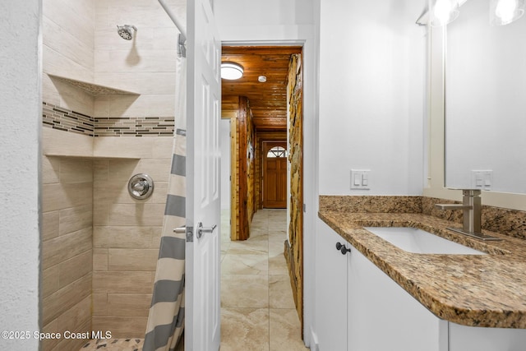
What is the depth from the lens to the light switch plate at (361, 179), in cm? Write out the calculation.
Edge pixels: (360, 169), (360, 189)
True span across the line of sight ≈ 13.1 cm
Span in pixels = 189 - 169 = 20 px
Focal length ≈ 230 px
Distance from the camera = focal length · true span / span in pixels = 230 · 13.1 / 20 = 150.7 cm
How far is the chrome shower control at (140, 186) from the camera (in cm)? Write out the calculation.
Edge pixels: (140, 173), (140, 200)
True span across the line of sight ≈ 18.9 cm
Span in pixels = 200 - 173 = 27 px
Distance from the camera = focal length · true span / span in pixels = 230 · 18.9 / 27 = 161.0 cm
